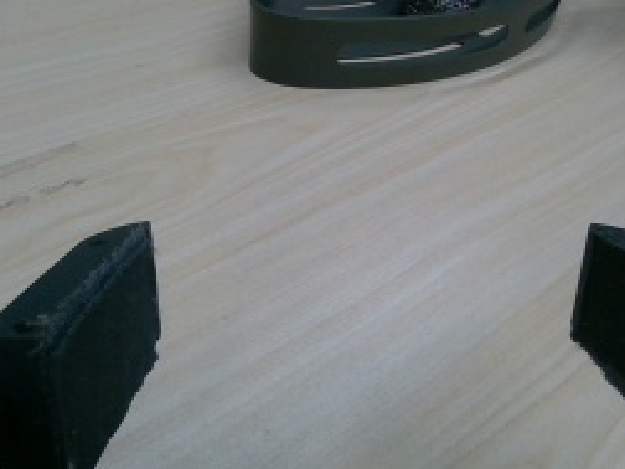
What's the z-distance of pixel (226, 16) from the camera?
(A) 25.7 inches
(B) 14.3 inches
(B)
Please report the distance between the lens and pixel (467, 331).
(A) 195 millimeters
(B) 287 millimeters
(A)
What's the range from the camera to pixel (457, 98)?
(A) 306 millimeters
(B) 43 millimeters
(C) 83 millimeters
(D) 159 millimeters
(A)
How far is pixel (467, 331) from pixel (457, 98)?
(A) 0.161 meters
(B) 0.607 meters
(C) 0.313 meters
(A)
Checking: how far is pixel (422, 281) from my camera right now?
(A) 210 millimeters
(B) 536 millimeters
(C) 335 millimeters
(A)
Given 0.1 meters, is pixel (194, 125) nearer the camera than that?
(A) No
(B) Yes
(A)
